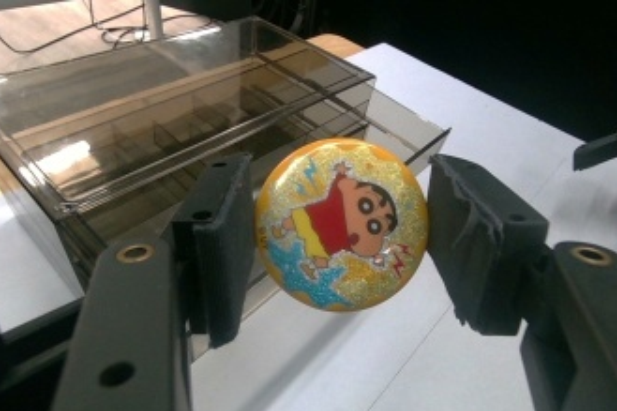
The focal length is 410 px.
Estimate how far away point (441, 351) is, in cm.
27.1
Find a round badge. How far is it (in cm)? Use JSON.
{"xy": [342, 220], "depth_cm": 9.3}
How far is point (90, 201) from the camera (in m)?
0.179
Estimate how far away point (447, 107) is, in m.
0.503
